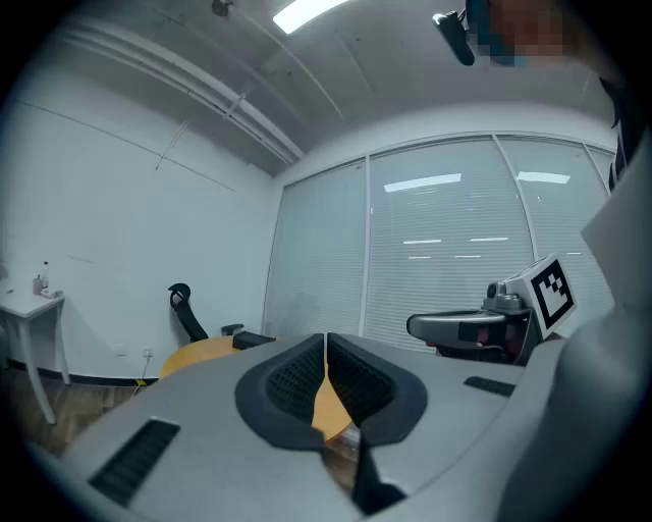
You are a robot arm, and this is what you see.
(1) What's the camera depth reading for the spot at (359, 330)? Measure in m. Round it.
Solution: ~1.2 m
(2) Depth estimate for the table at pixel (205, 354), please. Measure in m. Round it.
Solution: ~0.7 m
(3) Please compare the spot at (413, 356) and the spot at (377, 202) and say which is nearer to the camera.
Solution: The spot at (413, 356)
